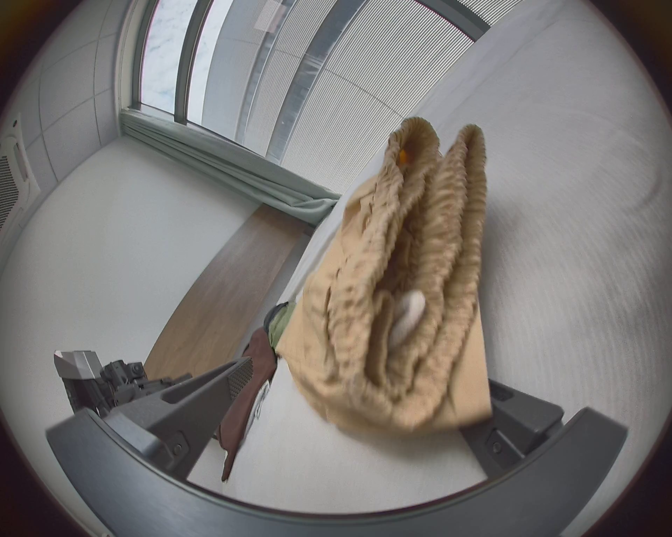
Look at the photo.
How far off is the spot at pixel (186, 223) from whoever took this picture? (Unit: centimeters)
Around 97.4 centimeters
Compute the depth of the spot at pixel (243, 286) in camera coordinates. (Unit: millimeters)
Around 965 millimeters
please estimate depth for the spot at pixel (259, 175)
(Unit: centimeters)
Around 109.1 centimeters
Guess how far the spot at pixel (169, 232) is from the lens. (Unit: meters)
Around 0.897 meters
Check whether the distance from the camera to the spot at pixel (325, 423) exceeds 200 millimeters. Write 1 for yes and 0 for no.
0
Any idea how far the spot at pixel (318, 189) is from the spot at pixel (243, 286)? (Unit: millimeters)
Around 766 millimeters
